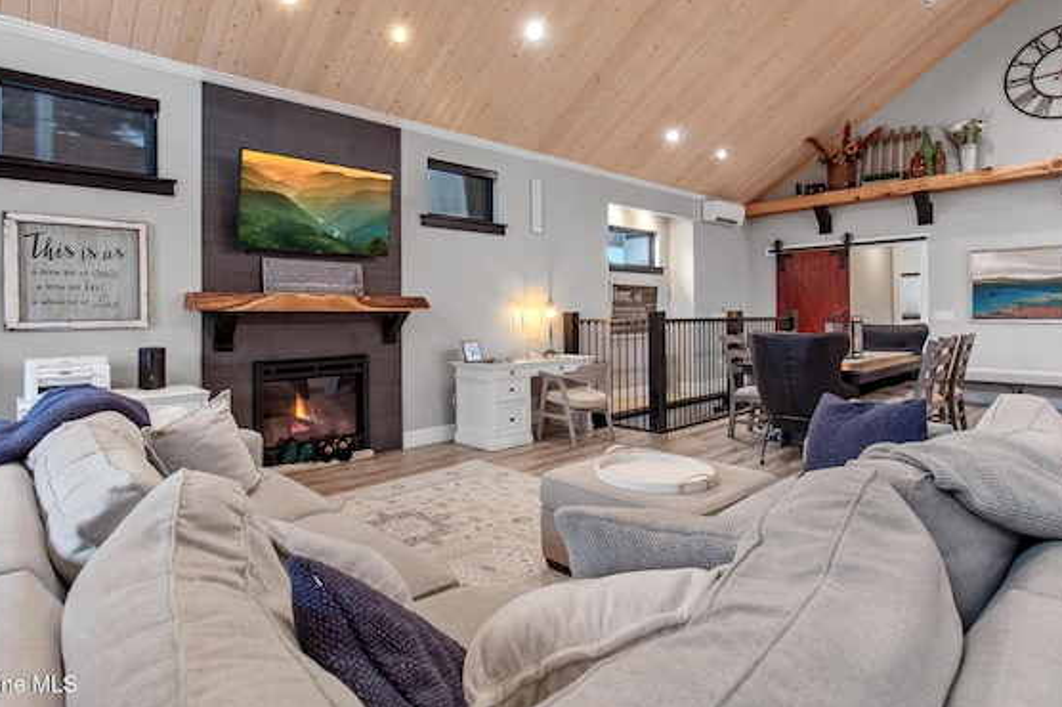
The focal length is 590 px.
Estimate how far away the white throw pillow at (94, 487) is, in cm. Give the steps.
Endpoints: (142, 431), (46, 539)
Actual size: about 28.5 cm
Size in pixels = sqrt((142 - 46)^2 + (539 - 431)^2) = 144 px
Depth = focal length * actual size / size in pixels = 590 * 28.5 / 144 = 116.8 cm
